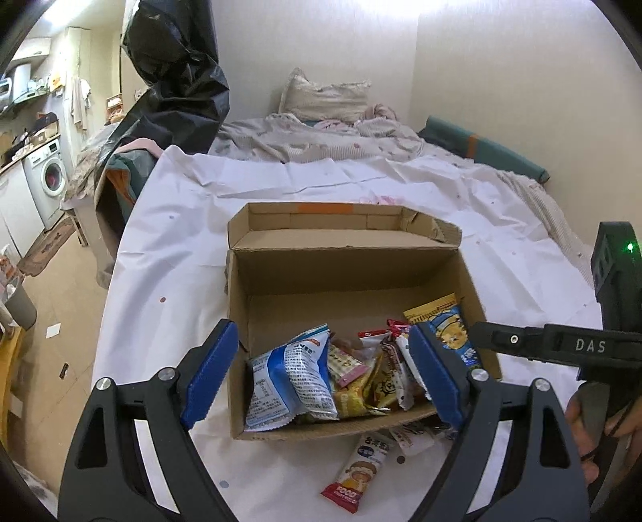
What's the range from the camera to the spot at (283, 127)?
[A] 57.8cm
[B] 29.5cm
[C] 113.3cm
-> [C] 113.3cm
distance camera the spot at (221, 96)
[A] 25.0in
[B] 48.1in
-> [A] 25.0in
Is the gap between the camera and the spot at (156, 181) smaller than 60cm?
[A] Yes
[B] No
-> [A] Yes
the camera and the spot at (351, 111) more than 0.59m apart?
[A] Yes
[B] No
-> [A] Yes
